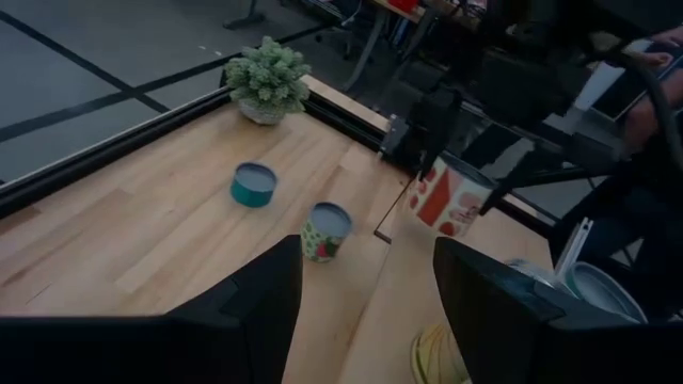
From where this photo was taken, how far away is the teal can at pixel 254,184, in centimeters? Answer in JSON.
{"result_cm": 50.3}

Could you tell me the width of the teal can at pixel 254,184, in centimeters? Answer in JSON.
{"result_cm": 5.9}

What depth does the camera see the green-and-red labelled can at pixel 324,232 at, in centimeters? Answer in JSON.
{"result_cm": 44.9}

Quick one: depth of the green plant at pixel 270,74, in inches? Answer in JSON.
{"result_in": 23.0}

